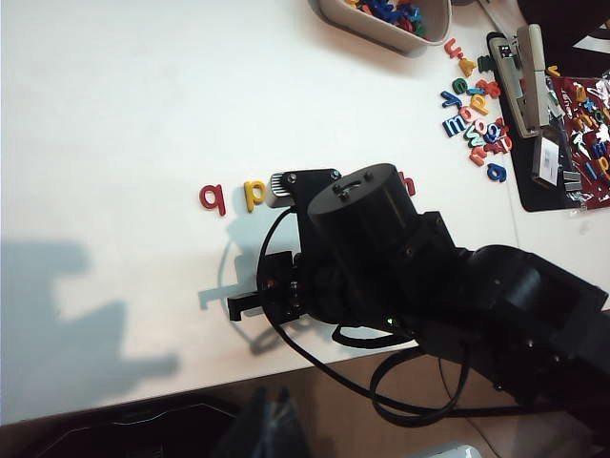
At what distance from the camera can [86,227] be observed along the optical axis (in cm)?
38.8

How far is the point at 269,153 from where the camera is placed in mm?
478

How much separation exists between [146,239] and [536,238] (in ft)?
1.760

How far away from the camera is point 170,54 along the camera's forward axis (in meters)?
0.450

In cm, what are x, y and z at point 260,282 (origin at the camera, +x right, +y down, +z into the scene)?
(-4.2, 4.3, 34.9)

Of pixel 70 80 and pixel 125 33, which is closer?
pixel 70 80

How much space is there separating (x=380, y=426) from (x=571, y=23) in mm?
1127

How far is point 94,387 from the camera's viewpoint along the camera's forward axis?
369 mm

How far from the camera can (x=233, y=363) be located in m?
0.422

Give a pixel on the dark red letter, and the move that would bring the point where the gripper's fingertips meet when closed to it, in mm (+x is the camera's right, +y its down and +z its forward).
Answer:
(213, 197), offset (-93, -71, 347)

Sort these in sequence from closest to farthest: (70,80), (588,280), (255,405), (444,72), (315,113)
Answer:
(255,405)
(70,80)
(315,113)
(444,72)
(588,280)

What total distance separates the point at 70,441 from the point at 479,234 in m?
0.828

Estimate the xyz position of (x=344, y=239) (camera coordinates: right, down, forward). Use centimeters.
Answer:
(1.8, 0.5, 25.3)

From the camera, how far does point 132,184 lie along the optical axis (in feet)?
1.349

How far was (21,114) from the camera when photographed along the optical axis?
1.254 feet

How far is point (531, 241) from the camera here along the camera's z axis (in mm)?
632

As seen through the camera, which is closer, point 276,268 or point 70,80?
point 276,268

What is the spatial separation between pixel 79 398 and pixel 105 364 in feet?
0.103
